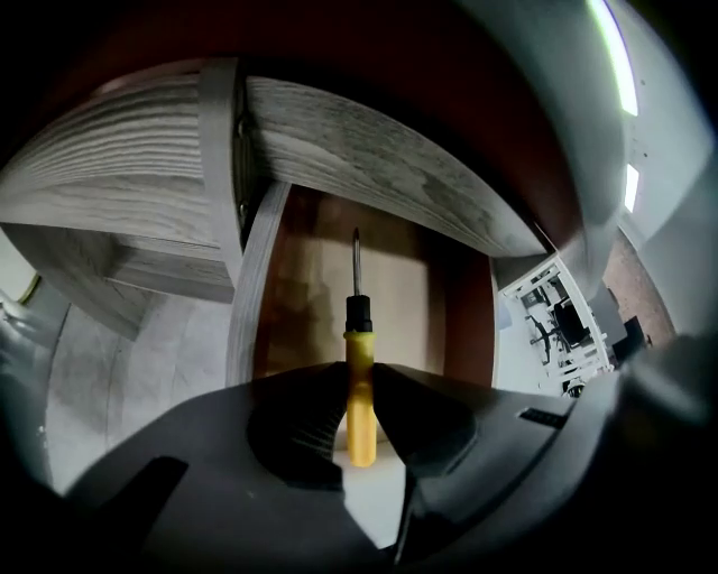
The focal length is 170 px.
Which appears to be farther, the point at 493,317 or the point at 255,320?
the point at 493,317

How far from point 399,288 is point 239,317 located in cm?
13.0

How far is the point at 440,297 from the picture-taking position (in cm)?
17.6

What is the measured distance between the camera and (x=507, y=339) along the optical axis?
127.6cm

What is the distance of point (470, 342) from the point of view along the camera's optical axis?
0.142 metres

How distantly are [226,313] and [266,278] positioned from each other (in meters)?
0.696

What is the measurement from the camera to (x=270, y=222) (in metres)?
0.065

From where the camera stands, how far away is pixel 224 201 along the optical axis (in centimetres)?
4.7

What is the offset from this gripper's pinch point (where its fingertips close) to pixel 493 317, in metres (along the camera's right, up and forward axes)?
(0.110, 0.024, 0.016)

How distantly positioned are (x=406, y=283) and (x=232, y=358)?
0.477 feet

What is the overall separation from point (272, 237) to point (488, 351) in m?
0.180

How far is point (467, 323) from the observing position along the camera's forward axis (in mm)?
150

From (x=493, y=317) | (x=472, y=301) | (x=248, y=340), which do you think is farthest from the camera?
(x=472, y=301)

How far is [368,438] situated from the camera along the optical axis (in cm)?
9.4

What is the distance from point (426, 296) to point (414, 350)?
5.6 centimetres

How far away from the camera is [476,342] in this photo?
0.136 metres

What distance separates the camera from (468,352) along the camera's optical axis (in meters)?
0.141

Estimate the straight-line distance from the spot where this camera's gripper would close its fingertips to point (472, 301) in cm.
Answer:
11.6

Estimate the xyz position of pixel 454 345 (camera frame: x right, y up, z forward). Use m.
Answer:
(0.099, -0.064, 0.157)

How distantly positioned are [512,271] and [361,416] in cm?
17.1

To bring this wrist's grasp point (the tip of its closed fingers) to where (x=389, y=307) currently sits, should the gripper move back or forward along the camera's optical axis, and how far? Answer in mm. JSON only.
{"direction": "forward", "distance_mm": 39}

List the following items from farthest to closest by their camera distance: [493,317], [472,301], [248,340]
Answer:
[472,301] → [493,317] → [248,340]

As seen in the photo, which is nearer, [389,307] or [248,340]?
[248,340]

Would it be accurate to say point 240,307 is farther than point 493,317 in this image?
No

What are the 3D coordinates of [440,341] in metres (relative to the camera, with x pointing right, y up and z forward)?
(0.087, -0.061, 0.167)

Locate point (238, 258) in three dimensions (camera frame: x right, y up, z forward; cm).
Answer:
(-5.8, 1.3, 7.0)

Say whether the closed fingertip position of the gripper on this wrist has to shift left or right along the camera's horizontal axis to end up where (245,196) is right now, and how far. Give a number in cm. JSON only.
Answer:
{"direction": "left", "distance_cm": 5.4}
